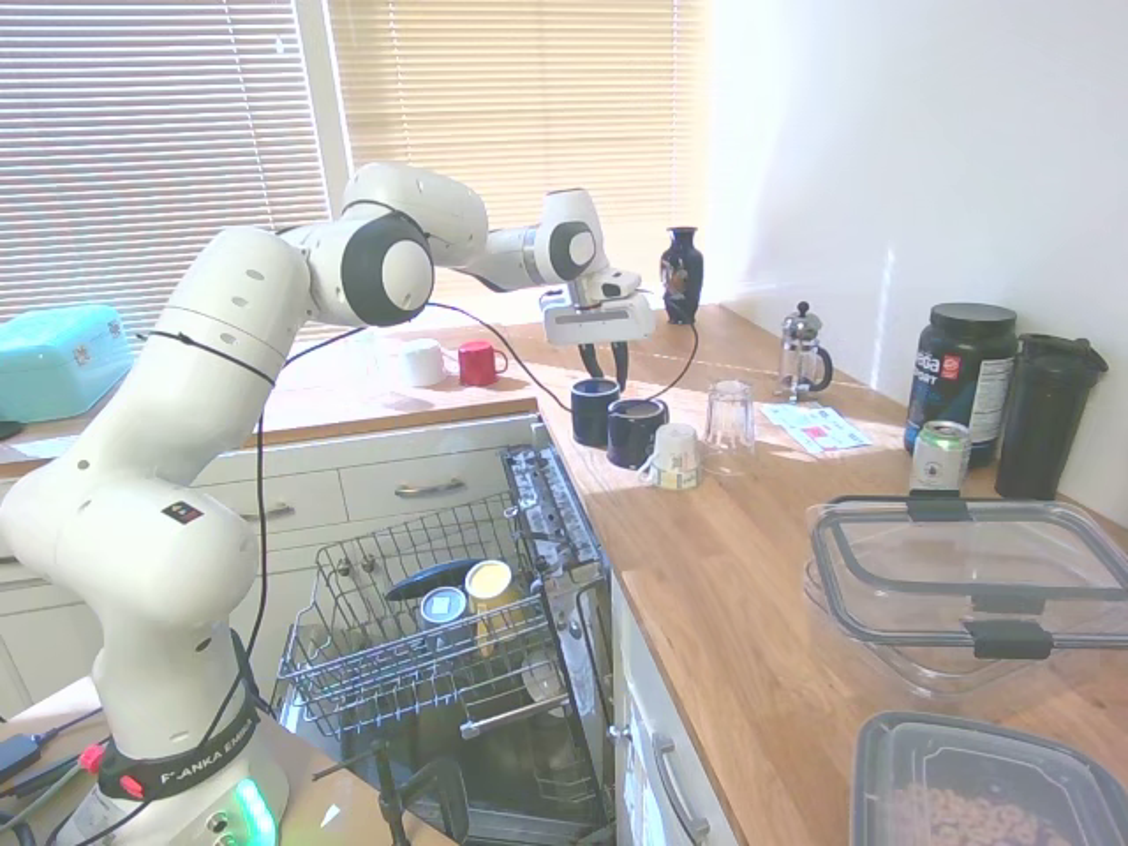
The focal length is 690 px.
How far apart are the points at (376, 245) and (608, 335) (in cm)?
55.8
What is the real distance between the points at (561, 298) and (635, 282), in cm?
14.5
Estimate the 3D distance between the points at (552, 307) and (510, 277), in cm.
14.7
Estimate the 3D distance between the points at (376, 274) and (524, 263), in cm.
39.9
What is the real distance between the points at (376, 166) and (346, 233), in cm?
11.3
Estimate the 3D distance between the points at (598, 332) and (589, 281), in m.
0.10
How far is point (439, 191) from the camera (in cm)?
78.0
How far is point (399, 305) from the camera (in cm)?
68.4
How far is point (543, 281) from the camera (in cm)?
103.9
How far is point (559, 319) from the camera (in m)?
1.19
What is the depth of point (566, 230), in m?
1.01
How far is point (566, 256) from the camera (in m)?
1.01
